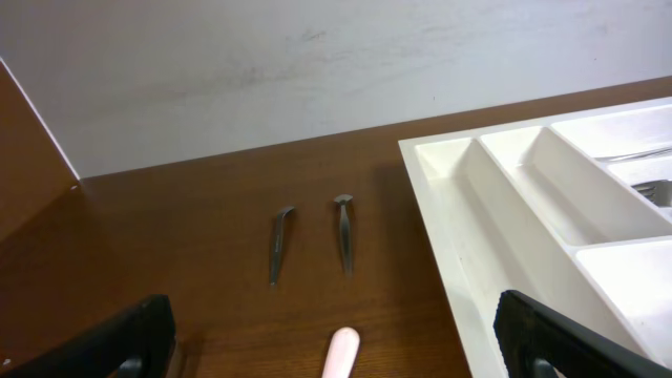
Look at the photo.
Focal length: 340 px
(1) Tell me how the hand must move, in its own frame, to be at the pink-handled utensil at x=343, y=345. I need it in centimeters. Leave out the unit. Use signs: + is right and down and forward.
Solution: [0.5, 14.7, 10.8]
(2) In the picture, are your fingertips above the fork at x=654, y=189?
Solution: no
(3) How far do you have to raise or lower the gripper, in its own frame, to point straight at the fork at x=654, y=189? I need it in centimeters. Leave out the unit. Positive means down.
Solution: 7.8
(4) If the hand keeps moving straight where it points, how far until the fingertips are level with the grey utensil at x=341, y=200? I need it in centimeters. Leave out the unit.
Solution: 31.0
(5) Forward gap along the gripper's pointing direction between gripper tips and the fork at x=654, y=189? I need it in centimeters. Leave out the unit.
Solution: 23.7
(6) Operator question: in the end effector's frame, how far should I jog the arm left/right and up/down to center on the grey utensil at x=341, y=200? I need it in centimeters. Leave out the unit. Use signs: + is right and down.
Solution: [0.5, 12.9]
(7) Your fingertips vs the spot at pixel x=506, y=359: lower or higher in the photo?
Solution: higher
